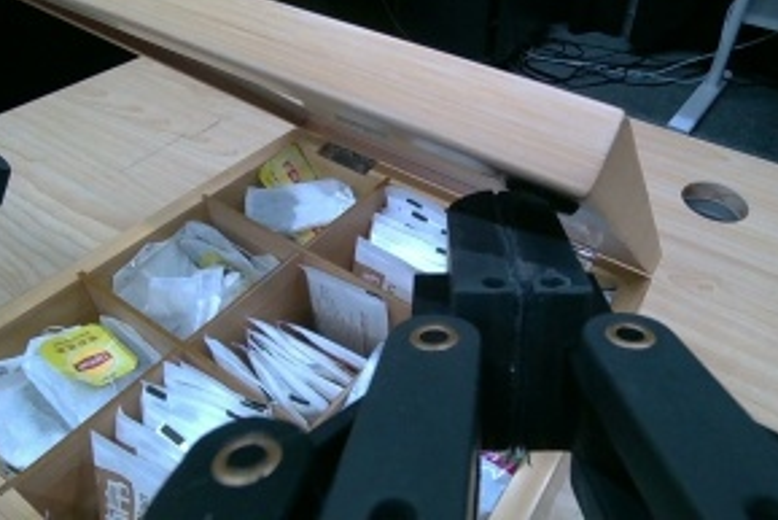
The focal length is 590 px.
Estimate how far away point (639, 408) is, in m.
0.057
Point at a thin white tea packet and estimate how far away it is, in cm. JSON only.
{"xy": [292, 208], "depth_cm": 32.4}
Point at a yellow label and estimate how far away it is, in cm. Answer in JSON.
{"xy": [90, 356], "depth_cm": 24.4}
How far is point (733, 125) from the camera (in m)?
1.843
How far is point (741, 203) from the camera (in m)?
0.450
